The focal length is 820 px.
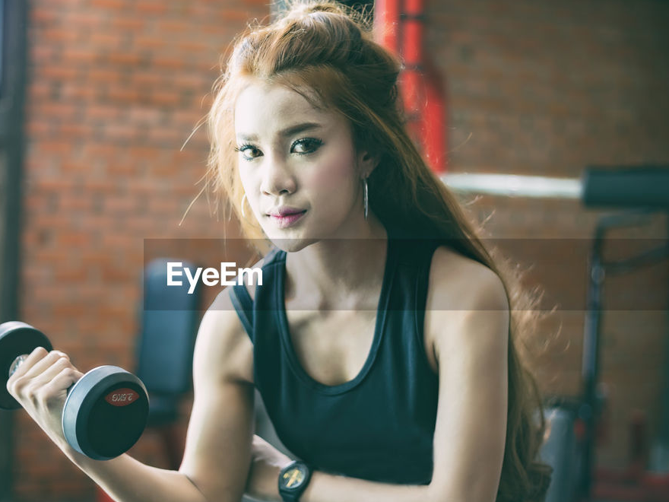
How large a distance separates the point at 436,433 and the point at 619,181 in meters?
1.89

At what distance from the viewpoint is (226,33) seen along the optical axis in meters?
3.51

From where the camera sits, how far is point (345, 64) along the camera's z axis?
1.24 m

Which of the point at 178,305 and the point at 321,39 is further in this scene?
the point at 178,305

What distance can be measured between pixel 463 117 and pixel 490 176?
983mm

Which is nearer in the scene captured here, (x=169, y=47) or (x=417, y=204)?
(x=417, y=204)

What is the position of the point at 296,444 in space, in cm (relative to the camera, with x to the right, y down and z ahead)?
(-6, 32, 134)

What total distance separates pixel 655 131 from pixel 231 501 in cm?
353

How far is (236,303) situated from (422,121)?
3.94ft

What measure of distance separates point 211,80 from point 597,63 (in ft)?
6.30

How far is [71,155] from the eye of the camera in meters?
3.39

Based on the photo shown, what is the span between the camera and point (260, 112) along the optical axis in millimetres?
1199

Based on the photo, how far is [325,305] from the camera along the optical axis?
134cm

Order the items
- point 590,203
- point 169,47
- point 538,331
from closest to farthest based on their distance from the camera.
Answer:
point 590,203, point 169,47, point 538,331

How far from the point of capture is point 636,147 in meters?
4.19

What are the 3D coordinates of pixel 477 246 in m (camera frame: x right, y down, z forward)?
(0.23, -0.01, 1.35)

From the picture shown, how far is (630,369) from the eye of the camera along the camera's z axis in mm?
4186

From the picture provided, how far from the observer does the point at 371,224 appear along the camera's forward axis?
1.35 m

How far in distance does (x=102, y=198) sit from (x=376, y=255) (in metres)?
2.34

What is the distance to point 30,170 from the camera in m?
3.36

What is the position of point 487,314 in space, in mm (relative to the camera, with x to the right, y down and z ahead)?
(224, 93, 1214)

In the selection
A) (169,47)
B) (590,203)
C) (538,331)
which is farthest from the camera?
(538,331)
